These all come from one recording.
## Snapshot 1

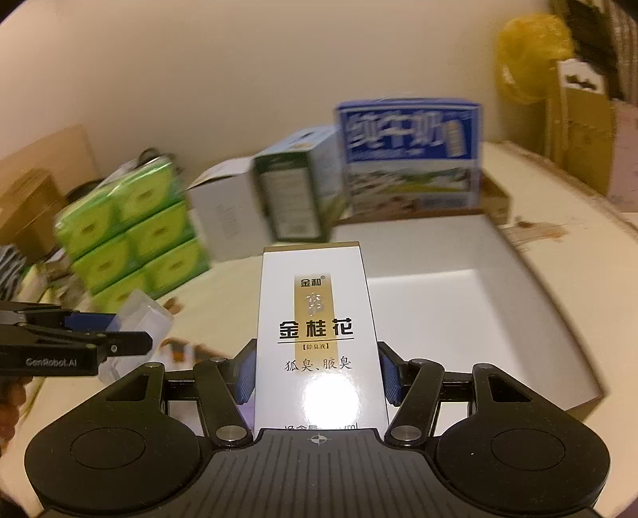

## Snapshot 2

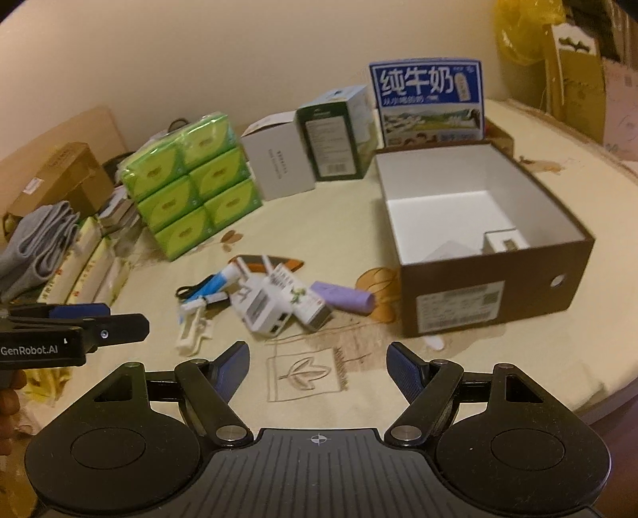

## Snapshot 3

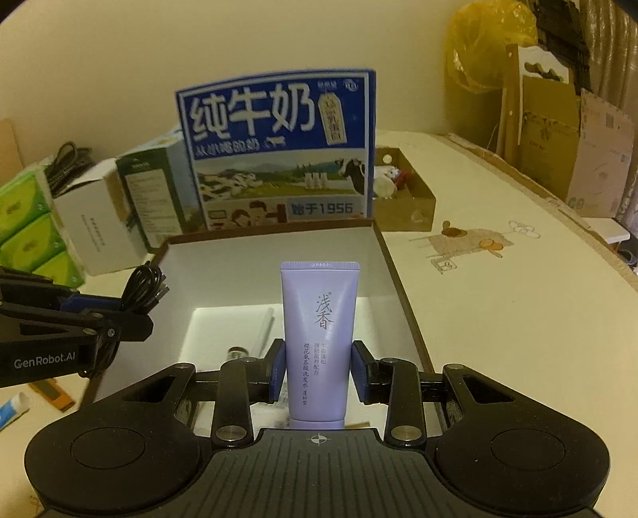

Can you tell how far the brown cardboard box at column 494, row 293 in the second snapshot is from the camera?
0.286 m
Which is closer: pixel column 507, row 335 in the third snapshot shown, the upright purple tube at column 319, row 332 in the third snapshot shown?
The upright purple tube at column 319, row 332 in the third snapshot shown
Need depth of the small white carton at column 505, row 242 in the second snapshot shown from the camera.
0.372 m
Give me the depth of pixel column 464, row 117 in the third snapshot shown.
1.046 m
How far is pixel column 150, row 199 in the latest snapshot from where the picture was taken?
0.429 m
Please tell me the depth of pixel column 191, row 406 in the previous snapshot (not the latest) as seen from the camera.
0.068 m
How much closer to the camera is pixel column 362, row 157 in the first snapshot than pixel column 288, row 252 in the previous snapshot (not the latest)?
0.106 m
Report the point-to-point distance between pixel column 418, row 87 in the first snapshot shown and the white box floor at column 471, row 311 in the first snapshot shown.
1.053 m
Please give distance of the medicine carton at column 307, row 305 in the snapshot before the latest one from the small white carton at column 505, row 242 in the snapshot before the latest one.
0.299 m
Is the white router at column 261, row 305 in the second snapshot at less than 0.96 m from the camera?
Yes
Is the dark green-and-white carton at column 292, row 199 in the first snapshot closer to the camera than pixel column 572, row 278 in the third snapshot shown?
No
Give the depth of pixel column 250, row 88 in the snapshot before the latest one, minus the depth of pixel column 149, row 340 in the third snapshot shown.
0.856 m
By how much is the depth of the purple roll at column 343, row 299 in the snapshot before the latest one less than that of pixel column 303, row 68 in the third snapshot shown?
0.493 m
